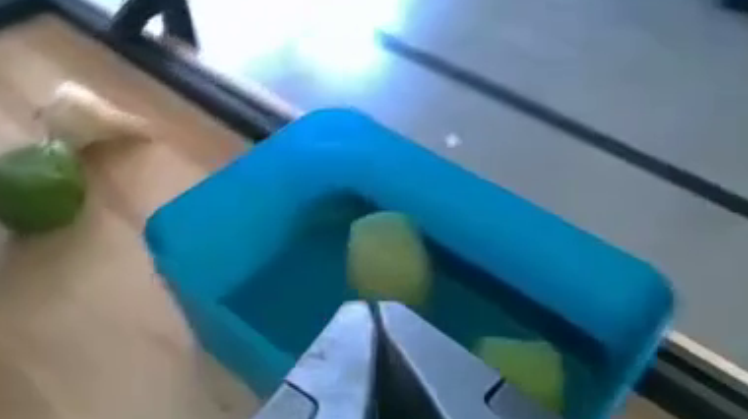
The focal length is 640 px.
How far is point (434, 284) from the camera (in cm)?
32.2
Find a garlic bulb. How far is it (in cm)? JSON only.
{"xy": [81, 117], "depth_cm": 38.1}
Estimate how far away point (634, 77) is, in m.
1.957
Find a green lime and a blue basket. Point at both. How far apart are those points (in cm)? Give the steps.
Green lime: at (32, 178), depth ≈ 33.3 cm
Blue basket: at (247, 237), depth ≈ 31.4 cm
Offset across the image ≈ 11.9 cm
Depth offset = 33.3 - 31.4 = 1.9 cm
Straight-line distance = √(offset across the image² + depth offset²) = √(11.9² + 1.9²) = 12.1 cm
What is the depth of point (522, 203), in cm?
27.1
